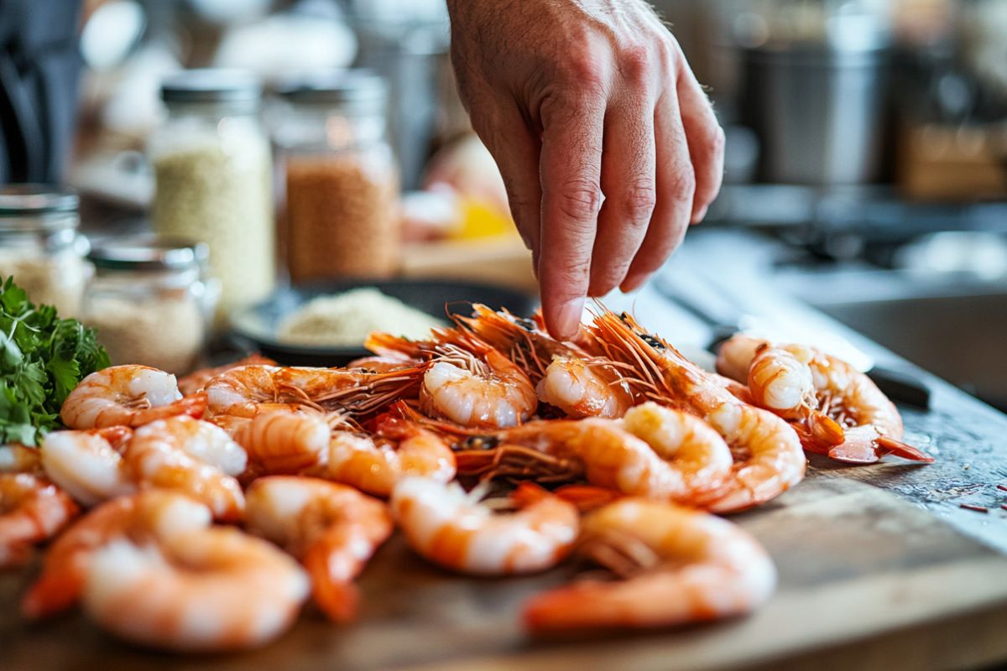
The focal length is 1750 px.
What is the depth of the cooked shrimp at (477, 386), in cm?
60.4
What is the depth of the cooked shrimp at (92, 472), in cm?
54.8
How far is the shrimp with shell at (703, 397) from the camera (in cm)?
59.2
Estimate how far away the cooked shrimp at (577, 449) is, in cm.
56.4
